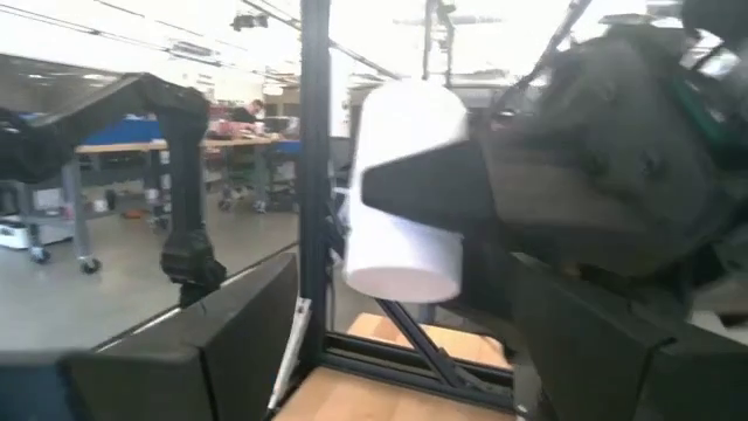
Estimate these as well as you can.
fingertips to the bottle at column 406, row 248, forward component along the tool axis only? Tell me briefly.
Approx. 0.7 in.
